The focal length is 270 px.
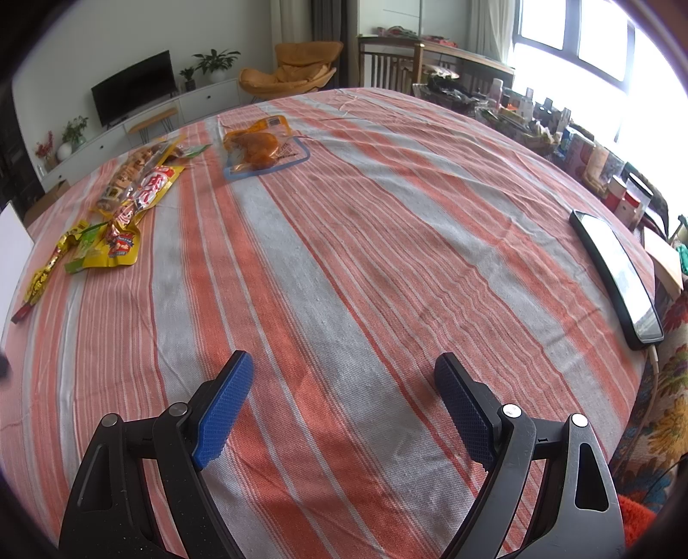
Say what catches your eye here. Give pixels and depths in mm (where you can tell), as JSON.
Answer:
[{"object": "black phone", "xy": [619, 275]}, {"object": "bench", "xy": [154, 120], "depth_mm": 1549}]

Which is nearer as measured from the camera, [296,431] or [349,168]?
[296,431]

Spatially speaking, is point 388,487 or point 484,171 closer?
point 388,487

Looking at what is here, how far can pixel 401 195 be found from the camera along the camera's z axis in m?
0.201

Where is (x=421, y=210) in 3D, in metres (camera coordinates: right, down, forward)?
(0.061, -0.056, 0.189)

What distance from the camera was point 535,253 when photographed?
162 millimetres

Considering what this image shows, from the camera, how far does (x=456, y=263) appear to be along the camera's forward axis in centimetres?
15.6

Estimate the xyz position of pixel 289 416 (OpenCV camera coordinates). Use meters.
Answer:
(-0.022, 0.056, 0.104)

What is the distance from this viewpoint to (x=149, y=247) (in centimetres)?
17.4

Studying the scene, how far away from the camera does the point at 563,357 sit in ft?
0.365

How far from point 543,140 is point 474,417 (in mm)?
664

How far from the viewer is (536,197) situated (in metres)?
0.215

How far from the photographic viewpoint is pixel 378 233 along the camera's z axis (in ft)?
0.569

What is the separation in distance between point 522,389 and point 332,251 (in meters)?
0.135

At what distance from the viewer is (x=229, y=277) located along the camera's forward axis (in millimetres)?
152

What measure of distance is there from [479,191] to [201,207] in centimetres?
25.1

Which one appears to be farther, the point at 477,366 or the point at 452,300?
the point at 452,300

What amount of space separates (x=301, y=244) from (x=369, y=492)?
14.4 centimetres
